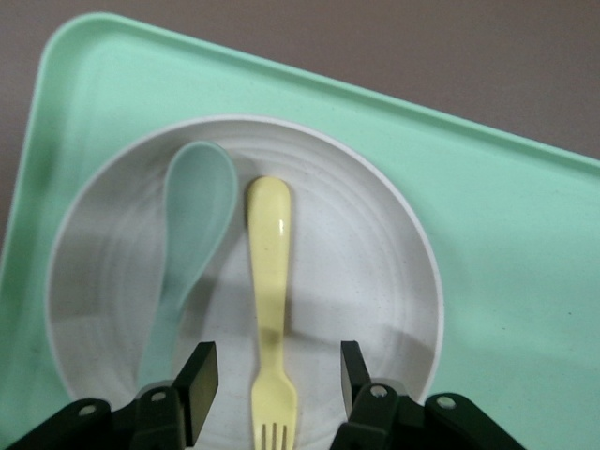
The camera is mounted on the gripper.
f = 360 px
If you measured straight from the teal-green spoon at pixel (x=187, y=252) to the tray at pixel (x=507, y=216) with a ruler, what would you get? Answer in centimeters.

17.1 centimeters.

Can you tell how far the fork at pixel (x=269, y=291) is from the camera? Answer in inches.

7.6 inches.

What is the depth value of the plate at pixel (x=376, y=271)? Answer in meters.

0.193 meters.

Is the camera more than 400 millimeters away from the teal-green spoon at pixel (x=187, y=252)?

No.

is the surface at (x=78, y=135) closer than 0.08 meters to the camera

No.

